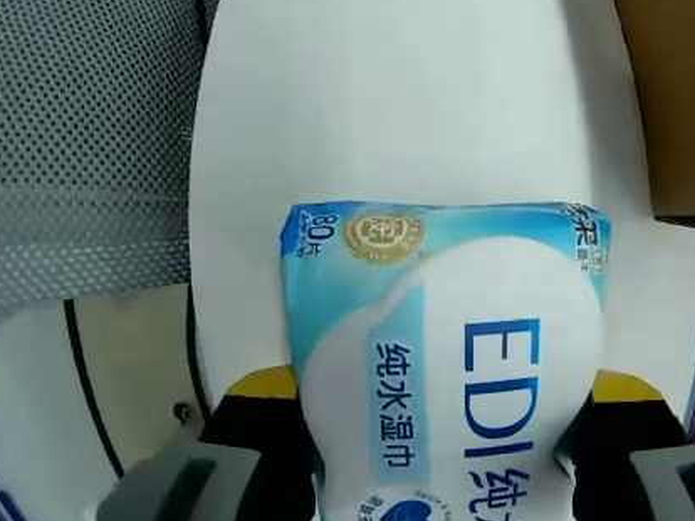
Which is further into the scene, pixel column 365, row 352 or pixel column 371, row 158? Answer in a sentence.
Of pixel column 365, row 352 and pixel column 371, row 158, the one with the larger depth is pixel column 371, row 158.
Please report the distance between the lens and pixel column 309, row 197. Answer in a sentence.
Pixel column 309, row 197 has a depth from the camera of 13.0 centimeters.
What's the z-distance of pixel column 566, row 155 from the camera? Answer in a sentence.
Pixel column 566, row 155 has a depth from the camera of 11.4 centimeters.
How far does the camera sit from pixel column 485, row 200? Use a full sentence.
The camera's distance to pixel column 485, row 200 comes out to 12.0 centimeters.
